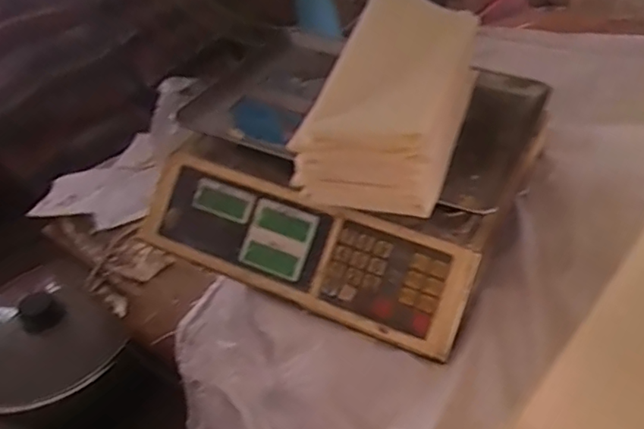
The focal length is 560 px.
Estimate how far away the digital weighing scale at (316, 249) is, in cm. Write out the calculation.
Edge pixels: (175, 117), (498, 226)
Actual size ≈ 36.2 cm
Apparent size = sqrt((498 - 175)^2 + (226 - 117)^2) = 341 px
Distance from the camera = focal length * actual size / apparent size = 560 * 36.2 / 341 = 59.4 cm
